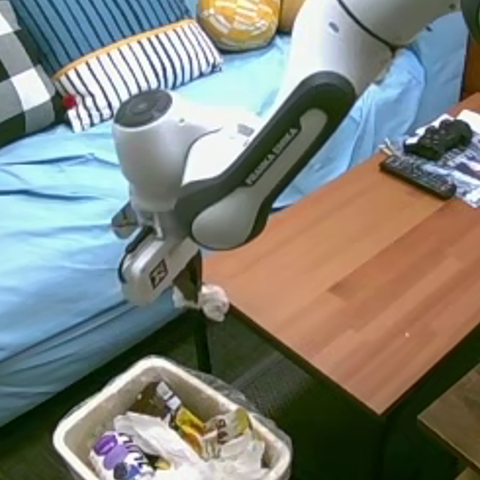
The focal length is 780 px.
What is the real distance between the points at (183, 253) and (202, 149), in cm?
19.9
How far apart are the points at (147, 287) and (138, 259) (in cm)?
4.3
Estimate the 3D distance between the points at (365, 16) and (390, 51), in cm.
5.2
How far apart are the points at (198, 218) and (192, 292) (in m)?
0.28
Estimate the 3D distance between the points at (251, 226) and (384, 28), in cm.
25.4
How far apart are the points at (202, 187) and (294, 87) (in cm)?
14.8
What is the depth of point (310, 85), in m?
0.76
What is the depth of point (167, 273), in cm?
99.2
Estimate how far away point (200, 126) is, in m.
0.88
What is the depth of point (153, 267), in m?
0.96
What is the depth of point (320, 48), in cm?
76.6
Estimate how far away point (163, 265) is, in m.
0.98
